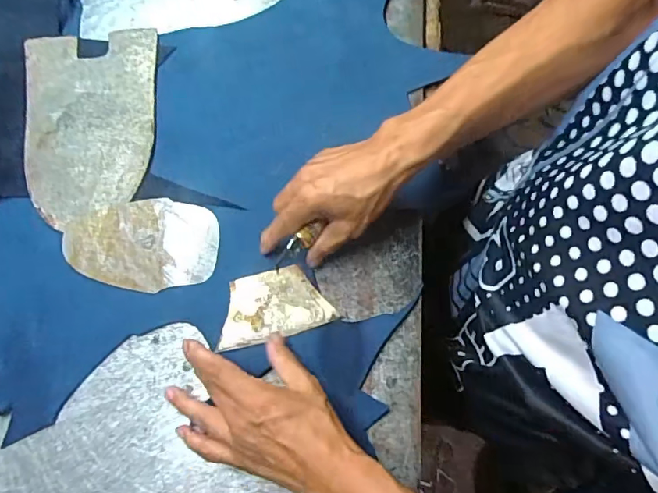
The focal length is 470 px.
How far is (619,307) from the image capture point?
0.893 feet

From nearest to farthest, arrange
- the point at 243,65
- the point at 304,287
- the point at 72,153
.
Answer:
the point at 304,287, the point at 72,153, the point at 243,65

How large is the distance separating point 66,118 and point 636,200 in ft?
1.77

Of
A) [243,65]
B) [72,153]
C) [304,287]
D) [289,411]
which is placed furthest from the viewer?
[243,65]

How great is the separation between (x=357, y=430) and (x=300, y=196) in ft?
0.69

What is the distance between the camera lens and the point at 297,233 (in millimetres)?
431

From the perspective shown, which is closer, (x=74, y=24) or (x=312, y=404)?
(x=312, y=404)

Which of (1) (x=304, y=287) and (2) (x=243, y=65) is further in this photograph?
(2) (x=243, y=65)

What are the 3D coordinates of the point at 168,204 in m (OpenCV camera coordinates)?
(-0.164, -0.043, 0.484)

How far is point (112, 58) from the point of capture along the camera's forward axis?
0.55m

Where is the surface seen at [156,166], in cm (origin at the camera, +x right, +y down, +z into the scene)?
(-18.2, -8.5, 50.1)

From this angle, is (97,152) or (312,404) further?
(97,152)

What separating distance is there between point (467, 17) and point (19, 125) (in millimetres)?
1642

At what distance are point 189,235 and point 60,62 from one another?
277 millimetres

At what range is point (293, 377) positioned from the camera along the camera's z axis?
0.39 m

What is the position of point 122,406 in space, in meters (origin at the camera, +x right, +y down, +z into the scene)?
(-0.185, 0.144, 0.425)

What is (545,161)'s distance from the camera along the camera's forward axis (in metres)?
0.38

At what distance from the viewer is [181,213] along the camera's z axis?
48.1 centimetres

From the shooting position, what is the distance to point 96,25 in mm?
583

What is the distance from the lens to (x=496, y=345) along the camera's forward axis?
0.40 metres

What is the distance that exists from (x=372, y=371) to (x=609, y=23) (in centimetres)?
32.9

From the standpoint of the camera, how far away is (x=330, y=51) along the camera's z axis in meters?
0.57

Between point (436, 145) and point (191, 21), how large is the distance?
0.38 metres
